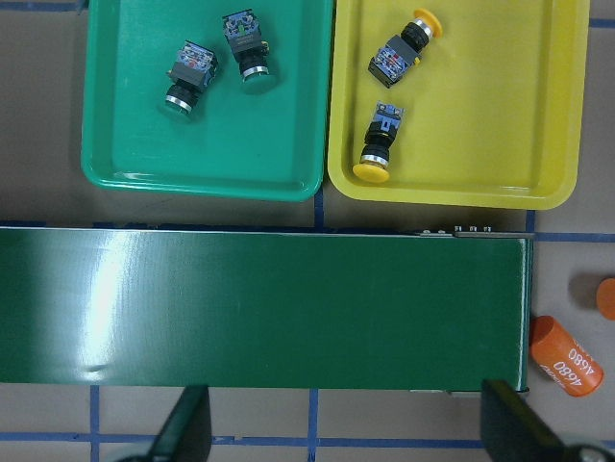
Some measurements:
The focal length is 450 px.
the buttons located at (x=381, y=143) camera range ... 0.455 m.
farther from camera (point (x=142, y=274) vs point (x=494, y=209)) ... Point (x=494, y=209).
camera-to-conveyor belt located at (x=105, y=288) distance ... 0.430 m.
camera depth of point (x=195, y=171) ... 0.488 m.
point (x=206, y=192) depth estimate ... 0.465 m.
